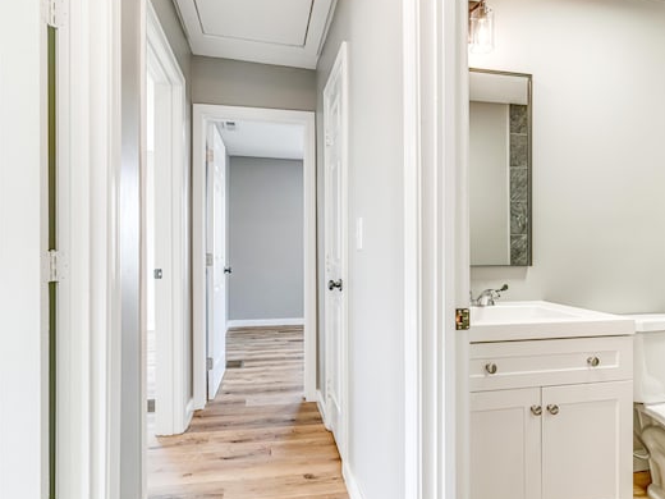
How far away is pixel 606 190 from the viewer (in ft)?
6.20

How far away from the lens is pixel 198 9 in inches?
86.5

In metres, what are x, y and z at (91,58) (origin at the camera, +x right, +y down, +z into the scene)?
(-0.72, -0.57, 1.19)

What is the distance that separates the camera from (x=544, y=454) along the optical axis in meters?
1.36

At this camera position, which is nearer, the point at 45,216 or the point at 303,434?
the point at 45,216

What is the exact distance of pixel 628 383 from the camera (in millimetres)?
1413

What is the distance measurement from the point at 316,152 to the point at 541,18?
1526mm

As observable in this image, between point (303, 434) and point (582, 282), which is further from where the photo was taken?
point (303, 434)

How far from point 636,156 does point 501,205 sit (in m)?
0.76

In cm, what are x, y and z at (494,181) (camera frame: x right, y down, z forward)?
(78, -33, 184)

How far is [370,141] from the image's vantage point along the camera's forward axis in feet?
4.83

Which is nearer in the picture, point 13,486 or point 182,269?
point 13,486

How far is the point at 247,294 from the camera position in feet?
18.2

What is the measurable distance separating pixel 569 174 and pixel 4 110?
7.24ft

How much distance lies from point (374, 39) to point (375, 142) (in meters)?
0.38

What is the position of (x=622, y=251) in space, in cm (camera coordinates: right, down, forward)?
(146, 1, 189)

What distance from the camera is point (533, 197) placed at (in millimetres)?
1846

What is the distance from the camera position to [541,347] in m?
1.37

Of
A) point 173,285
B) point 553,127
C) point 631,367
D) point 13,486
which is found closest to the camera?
point 13,486

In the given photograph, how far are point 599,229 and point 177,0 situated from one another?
8.22 ft

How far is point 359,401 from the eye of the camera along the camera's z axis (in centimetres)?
166

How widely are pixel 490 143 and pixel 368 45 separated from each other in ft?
2.50

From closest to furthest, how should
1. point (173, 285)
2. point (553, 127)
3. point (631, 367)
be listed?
point (631, 367) < point (553, 127) < point (173, 285)
